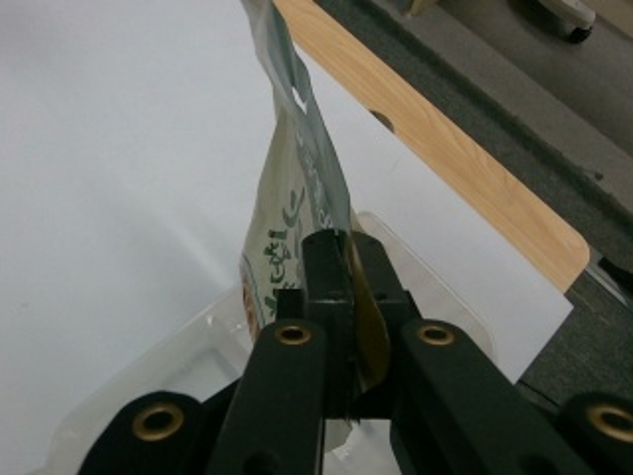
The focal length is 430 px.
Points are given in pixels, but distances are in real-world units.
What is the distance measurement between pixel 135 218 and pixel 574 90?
164.9 cm

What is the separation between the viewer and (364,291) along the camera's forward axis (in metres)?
0.083

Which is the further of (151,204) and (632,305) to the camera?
(632,305)

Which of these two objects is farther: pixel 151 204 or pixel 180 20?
pixel 180 20

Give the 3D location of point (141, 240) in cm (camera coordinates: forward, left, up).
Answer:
(33.7, 14.0, -0.2)

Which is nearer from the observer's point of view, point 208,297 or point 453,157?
point 208,297

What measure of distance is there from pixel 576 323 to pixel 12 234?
1231mm

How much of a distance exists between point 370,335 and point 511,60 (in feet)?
5.628

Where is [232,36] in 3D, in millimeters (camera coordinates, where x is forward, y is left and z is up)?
(453, 90, 214)

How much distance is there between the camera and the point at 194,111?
1.316ft

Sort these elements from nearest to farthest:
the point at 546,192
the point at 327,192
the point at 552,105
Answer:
the point at 327,192
the point at 546,192
the point at 552,105

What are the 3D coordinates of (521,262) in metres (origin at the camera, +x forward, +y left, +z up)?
(0.401, -0.187, -0.023)

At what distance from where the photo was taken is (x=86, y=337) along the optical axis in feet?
0.978

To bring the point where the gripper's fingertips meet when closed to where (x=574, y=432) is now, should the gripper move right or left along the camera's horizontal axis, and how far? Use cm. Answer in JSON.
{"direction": "right", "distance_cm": 2.8}

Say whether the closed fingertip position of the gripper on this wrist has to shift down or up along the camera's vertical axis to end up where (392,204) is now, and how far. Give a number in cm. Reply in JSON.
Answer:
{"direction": "up", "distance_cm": 3.6}

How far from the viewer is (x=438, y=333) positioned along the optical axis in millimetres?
74

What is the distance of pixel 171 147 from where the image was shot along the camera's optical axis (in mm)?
379

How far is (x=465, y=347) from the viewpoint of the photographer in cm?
6.9

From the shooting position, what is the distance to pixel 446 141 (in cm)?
47.4

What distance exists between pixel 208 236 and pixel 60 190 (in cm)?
12.6

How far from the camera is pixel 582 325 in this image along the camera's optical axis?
1.126 meters

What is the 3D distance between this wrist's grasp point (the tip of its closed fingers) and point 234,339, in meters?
0.223

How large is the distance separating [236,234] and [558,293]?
0.291 metres

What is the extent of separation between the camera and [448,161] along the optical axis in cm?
46.2

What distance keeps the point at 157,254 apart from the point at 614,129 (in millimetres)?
1642

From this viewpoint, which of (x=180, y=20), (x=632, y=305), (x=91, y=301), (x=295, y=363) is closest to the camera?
(x=295, y=363)

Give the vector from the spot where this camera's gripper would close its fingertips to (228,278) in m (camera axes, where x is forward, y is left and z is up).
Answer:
(0.225, 0.074, -0.026)
